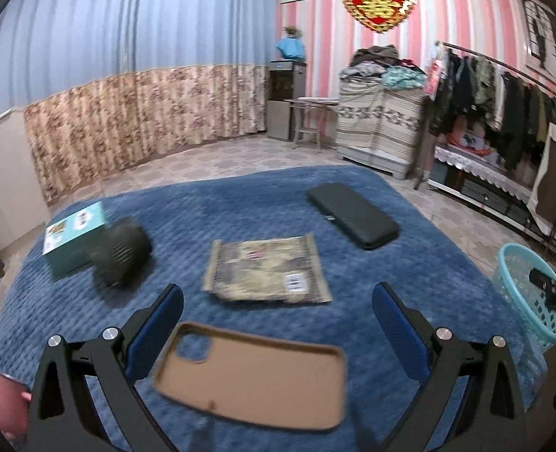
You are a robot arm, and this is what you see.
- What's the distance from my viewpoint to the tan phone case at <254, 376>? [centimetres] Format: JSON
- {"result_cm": 15}
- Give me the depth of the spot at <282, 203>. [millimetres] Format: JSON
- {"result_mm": 369}
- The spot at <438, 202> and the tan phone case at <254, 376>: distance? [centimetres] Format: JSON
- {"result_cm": 193}
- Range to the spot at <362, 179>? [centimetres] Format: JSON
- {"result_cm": 44}
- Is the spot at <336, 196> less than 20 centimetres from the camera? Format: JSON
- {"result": false}
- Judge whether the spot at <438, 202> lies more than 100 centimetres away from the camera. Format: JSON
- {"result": true}
